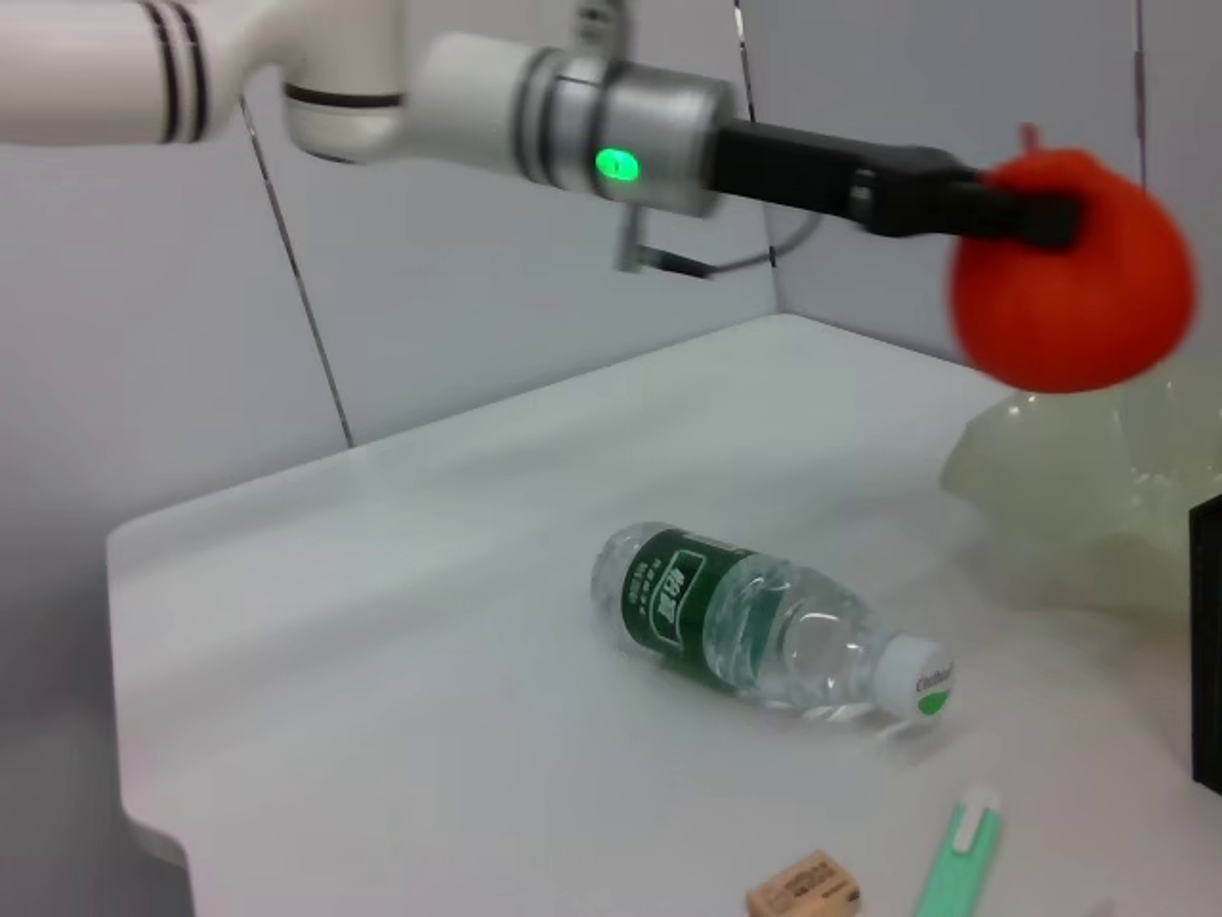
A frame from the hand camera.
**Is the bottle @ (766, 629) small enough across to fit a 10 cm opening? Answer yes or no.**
Yes.

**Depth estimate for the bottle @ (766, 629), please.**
Roughly 48.3 cm.

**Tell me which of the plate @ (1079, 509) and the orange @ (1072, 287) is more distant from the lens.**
The plate is more distant.

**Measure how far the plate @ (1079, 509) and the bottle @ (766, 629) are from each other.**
They're about 22.0 cm apart.

